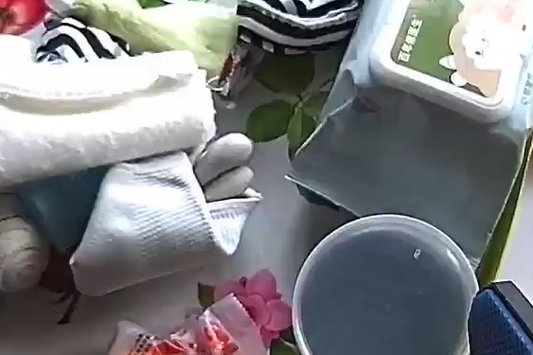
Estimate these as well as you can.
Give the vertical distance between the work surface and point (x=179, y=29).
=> 3.9 cm
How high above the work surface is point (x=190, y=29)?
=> 3.7 cm
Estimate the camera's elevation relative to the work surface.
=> 27.2 cm
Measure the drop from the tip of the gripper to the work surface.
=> 14.1 cm
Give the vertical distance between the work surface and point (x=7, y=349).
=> 0.0 cm
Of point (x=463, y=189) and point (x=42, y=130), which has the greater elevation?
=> Point (x=42, y=130)
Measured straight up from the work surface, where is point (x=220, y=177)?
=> 3.6 cm
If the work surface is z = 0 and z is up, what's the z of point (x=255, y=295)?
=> 0.0 cm
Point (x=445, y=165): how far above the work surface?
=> 4.7 cm
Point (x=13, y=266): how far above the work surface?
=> 3.3 cm
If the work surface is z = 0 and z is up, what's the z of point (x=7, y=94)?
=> 8.7 cm
